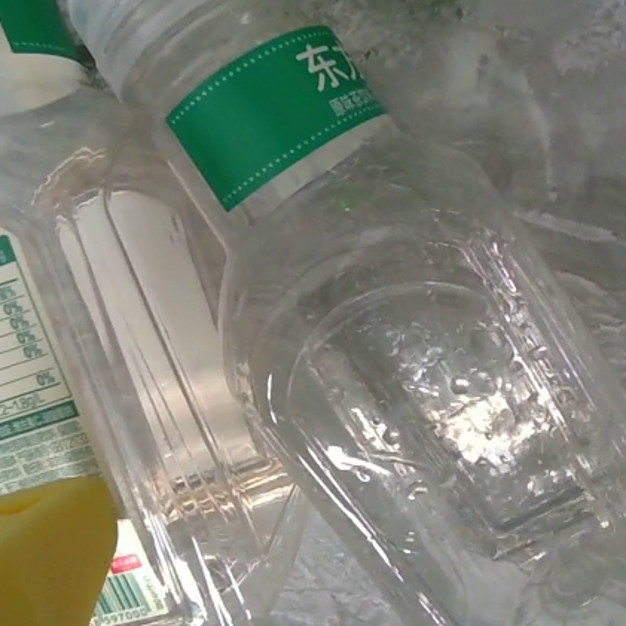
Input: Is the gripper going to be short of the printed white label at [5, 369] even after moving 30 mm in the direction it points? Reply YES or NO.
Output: YES
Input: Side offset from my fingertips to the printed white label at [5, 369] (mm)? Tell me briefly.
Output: Approximately 107 mm left.
